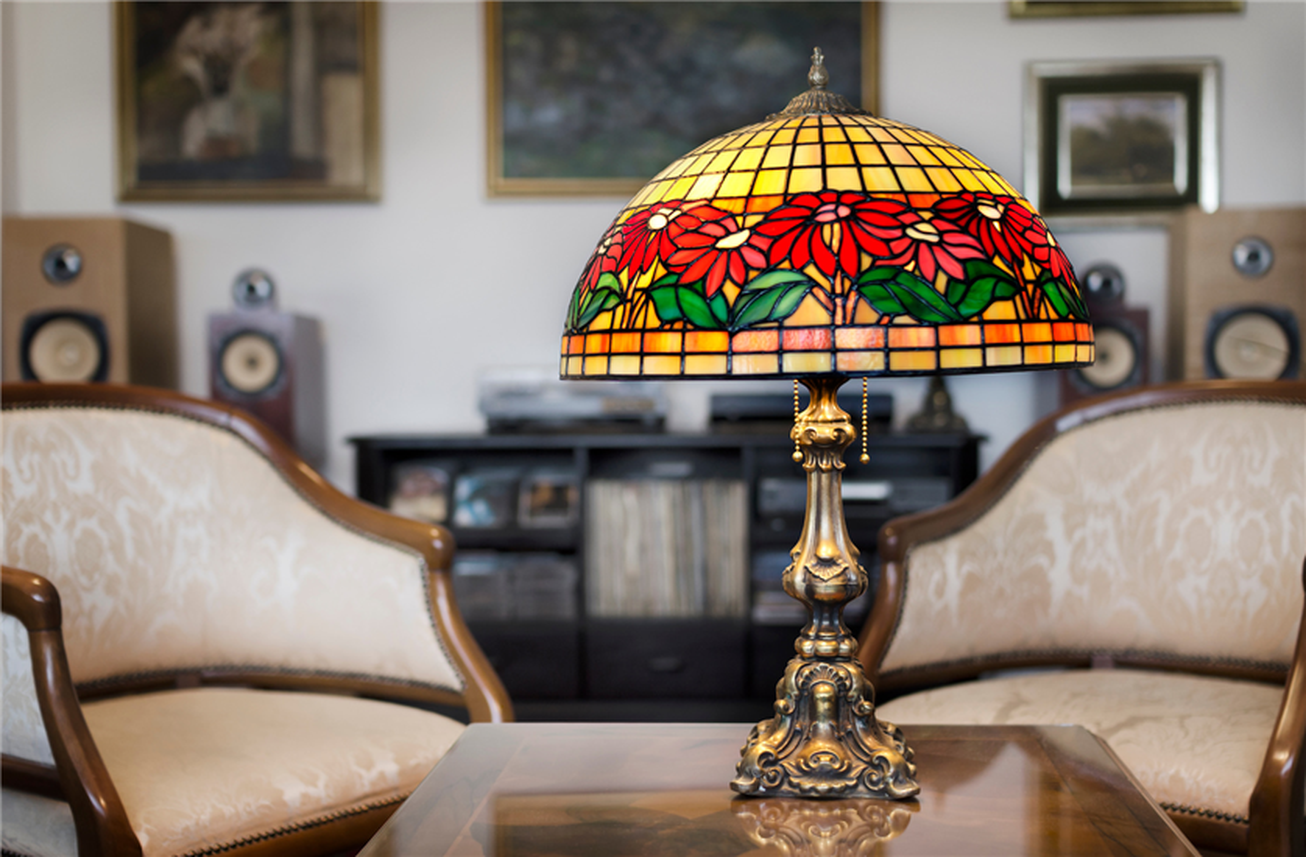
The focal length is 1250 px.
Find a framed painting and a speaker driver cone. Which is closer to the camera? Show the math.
Framed painting: at (1122, 136), depth: about 272.7 cm
Speaker driver cone: at (66, 351), depth: about 247.9 cm
Compare the depths: 247.9 < 272.7
Answer: speaker driver cone
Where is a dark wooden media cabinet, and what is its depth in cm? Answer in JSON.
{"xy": [664, 644], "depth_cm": 248.5}
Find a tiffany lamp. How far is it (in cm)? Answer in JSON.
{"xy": [823, 312], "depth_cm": 102.9}
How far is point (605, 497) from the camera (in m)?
2.520
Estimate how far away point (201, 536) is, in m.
1.764
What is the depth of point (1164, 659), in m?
1.796
